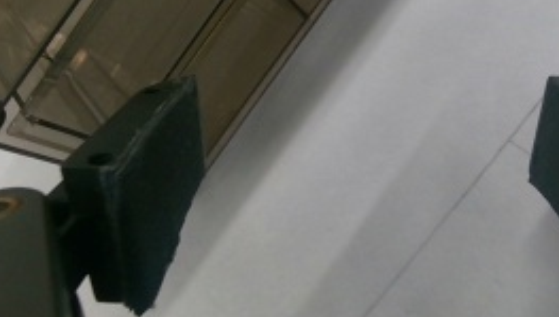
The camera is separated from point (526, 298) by 108 mm.
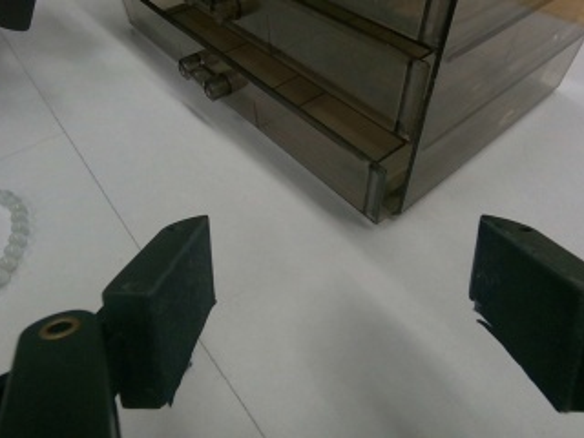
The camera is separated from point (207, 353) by 133 mm.
